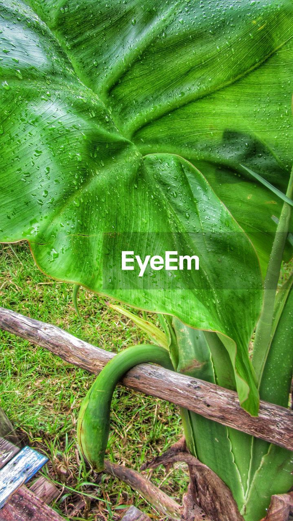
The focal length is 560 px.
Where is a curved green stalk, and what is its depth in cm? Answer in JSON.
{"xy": [103, 400], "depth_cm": 104.7}
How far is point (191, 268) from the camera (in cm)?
83.2
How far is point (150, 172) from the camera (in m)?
0.86
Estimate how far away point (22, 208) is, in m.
0.78
